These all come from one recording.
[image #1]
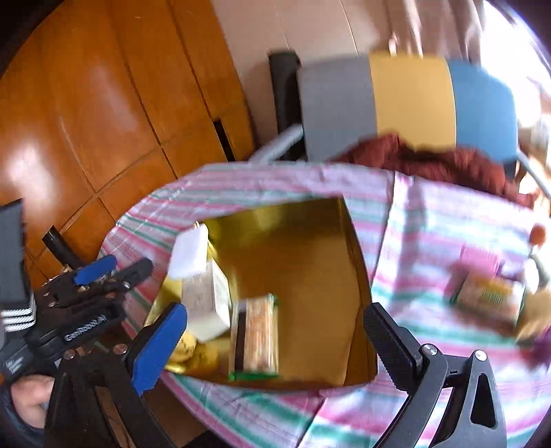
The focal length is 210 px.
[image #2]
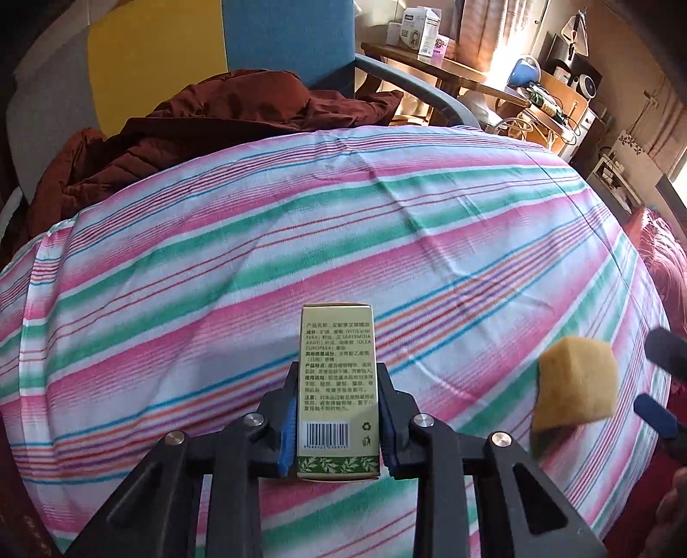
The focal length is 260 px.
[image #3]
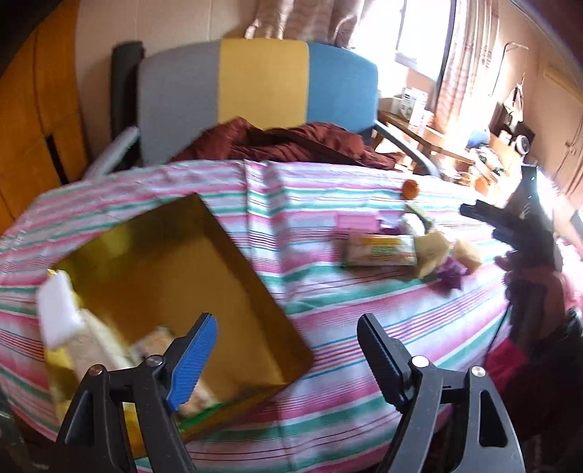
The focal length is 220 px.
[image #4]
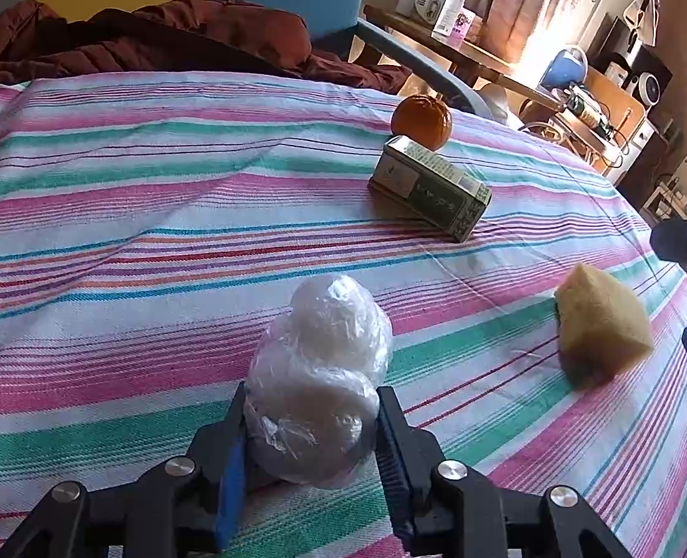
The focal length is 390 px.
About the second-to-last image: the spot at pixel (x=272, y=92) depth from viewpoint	76.6 centimeters
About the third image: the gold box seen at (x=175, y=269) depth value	27.2 centimeters
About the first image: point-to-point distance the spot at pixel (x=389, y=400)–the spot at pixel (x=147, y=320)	30.0 centimeters
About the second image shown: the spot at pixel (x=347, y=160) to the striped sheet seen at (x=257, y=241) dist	11.9 centimeters
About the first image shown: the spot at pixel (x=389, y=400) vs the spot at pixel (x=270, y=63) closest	the spot at pixel (x=389, y=400)
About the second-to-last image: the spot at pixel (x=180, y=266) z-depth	27.7 centimeters
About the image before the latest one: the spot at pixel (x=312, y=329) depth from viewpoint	24.1 centimeters
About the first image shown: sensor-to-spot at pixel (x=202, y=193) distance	61.3 centimeters
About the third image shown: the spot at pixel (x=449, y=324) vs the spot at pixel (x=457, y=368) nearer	the spot at pixel (x=457, y=368)
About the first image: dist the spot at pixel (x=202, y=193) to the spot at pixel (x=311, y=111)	69.5 centimeters
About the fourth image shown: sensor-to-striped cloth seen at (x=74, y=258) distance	12.7 centimeters
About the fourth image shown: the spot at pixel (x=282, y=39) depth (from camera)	40.6 centimeters
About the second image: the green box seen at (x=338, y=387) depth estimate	9.0 centimeters
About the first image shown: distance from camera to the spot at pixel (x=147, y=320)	23.0 centimeters
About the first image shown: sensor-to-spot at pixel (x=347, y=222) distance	29.3 centimeters
